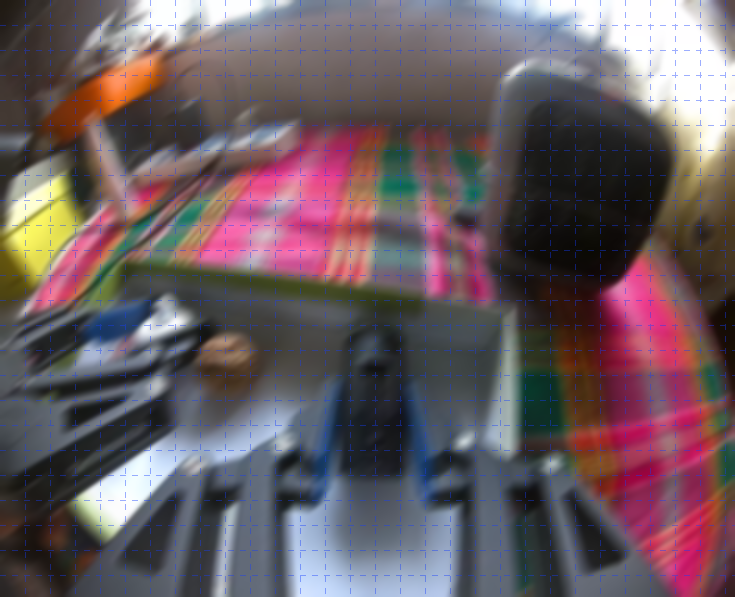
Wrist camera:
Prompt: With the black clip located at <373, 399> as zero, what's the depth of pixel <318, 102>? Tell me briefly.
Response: by 29.6 cm

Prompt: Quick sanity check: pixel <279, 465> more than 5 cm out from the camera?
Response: yes

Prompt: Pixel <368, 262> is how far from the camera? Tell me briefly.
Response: Around 18.6 cm.

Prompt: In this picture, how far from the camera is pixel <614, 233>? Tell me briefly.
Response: Estimated at 12.2 cm.

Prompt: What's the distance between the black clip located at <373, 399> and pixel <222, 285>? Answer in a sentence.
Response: My estimate is 10.0 cm.

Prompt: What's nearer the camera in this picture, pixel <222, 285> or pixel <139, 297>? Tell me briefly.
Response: Going with pixel <222, 285>.

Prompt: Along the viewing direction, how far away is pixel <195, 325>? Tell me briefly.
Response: 13.0 cm from the camera.

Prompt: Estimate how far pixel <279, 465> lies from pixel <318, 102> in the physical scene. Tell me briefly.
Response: Somewhere around 50.0 cm.

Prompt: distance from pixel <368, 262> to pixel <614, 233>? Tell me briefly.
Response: Best guess: 15.4 cm.

